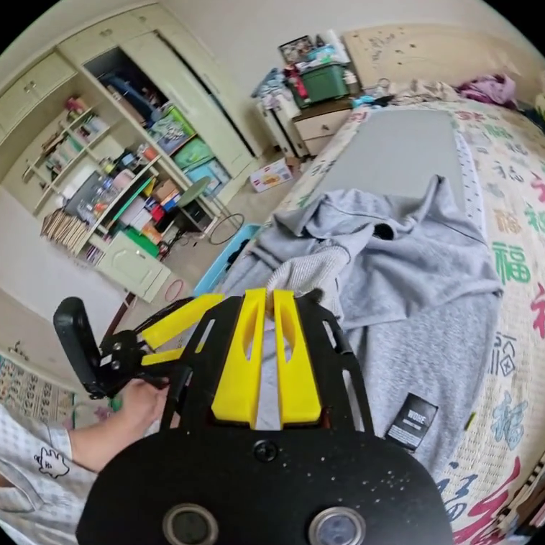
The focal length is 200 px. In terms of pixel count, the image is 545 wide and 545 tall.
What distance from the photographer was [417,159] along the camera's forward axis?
58.0cm

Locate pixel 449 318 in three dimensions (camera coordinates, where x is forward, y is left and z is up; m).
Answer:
(0.284, -0.328, -0.073)

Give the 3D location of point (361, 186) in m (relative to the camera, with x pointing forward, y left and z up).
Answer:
(0.621, -0.295, 0.293)

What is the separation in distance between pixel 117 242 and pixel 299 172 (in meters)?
2.07

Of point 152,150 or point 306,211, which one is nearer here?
point 306,211

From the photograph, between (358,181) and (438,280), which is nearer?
(438,280)

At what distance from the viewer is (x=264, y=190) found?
2.25 metres

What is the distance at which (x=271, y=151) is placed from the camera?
9.213 ft

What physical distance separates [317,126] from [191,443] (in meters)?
2.17

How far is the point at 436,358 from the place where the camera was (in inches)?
10.19

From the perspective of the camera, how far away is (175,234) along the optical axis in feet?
8.99

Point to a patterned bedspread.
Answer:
(534, 291)

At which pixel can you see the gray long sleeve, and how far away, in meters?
(419, 291), 0.302 meters

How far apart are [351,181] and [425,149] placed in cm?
36.9

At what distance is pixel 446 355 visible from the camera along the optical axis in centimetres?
25.3

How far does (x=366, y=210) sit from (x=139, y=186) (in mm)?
2295

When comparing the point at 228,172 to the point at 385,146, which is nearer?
the point at 385,146

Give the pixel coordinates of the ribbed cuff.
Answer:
(308, 268)

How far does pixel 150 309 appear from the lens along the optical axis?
2.14m

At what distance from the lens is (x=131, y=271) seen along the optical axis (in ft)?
6.42
